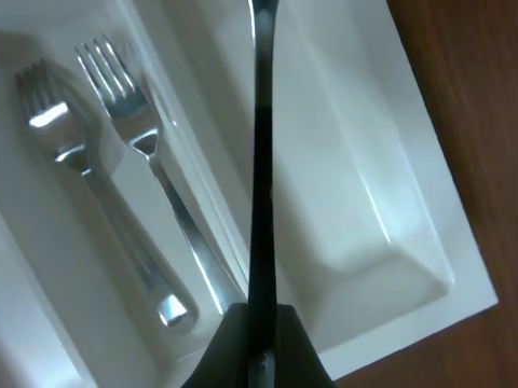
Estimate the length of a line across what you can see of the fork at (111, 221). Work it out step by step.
Physical span ≈ 18.9 cm
Edges: (23, 70), (176, 332)
Apparent span = sqrt((176 - 23)^2 + (332 - 70)^2) = 303 px
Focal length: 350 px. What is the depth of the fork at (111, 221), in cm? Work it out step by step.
Distance = focal length * physical span / apparent span = 350 * 18.9 / 303 = 21.8 cm
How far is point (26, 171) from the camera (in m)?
0.203
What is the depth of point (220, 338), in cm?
7.2
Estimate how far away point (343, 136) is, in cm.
23.0
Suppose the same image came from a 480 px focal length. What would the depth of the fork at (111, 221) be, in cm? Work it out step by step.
Distance = focal length * physical span / apparent span = 480 * 18.9 / 303 = 29.9 cm
